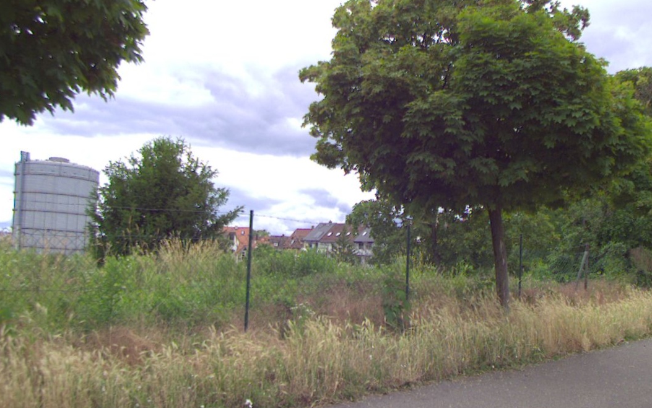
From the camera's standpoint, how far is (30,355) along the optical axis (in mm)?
4704

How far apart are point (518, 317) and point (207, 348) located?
462 cm

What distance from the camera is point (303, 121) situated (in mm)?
8651

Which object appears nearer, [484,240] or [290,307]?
[290,307]

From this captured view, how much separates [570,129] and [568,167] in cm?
76

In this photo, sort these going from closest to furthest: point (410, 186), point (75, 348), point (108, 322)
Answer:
1. point (75, 348)
2. point (108, 322)
3. point (410, 186)

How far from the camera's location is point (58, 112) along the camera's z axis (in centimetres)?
407

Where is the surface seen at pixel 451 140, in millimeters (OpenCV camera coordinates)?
(1490, -720, 7431)

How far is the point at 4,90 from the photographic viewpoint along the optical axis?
3837mm

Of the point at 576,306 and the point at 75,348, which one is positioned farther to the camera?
the point at 576,306

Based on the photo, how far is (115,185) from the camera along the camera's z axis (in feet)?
44.6

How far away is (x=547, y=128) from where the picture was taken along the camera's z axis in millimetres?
7266

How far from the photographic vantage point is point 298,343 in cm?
574

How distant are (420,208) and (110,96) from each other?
504 cm

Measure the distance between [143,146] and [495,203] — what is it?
28.2ft

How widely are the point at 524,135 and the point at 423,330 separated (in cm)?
263

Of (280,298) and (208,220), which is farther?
(208,220)

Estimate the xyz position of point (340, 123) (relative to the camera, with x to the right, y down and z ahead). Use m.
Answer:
(0.24, -1.24, 10.08)

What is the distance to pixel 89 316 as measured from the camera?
222 inches

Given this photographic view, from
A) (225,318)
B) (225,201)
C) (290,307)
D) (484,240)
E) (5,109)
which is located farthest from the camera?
(484,240)

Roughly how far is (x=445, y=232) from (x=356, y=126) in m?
16.0

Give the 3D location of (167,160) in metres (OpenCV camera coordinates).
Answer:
(-3.57, -0.94, 13.91)

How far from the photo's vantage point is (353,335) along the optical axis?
275 inches
